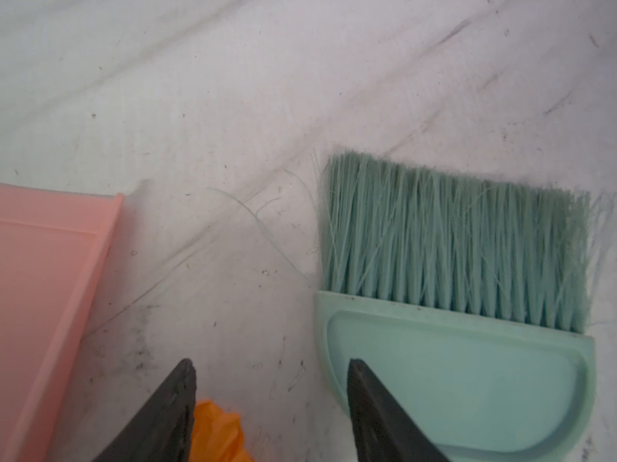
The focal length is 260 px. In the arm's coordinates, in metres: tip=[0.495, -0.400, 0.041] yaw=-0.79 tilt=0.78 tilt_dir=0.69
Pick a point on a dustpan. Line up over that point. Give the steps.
Dustpan: pixel (9, 247)
Going straight down, the gripper lands at: (269, 371)
Error right in the picture ≈ -0.110 m
Error up in the picture ≈ 0.047 m
Picture right, in the arm's axes = (cos(yaw), sin(yaw)) = (cos(-0.79), sin(-0.79)) = (0.704, -0.710)
Picture up, in the arm's axes = (-sin(yaw), cos(yaw)) = (0.710, 0.704)
Move = error right · picture right + error up · picture up = -0.110 · (0.704, -0.710) + 0.047 · (0.710, 0.704) = (-0.044, 0.111) m
Goal = tip + move = (0.495, -0.400) + (-0.044, 0.111) = (0.451, -0.289) m
Length of the move = √((-0.044)² + 0.111²) = 0.119 m
Lined up already (within 0.02 m)? 0.119 ≥ 0.02, so no
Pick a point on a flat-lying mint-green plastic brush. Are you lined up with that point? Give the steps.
Flat-lying mint-green plastic brush: pixel (454, 299)
Going straight down, the gripper lands at: (269, 371)
Error right in the picture ≈ 0.085 m
Error up in the picture ≈ 0.027 m
Picture right, in the arm's axes = (cos(yaw), sin(yaw)) = (cos(-0.79), sin(-0.79)) = (0.704, -0.710)
Picture up, in the arm's axes = (-sin(yaw), cos(yaw)) = (0.710, 0.704)
Move = error right · picture right + error up · picture up = 0.085 · (0.704, -0.710) + 0.027 · (0.710, 0.704) = (0.079, -0.041) m
Goal = tip + move = (0.495, -0.400) + (0.079, -0.041) = (0.574, -0.441) m
Length of the move = √(0.079² + (-0.041)²) = 0.089 m
Lined up (within 0.02 m)? 0.089 ≥ 0.02, so no
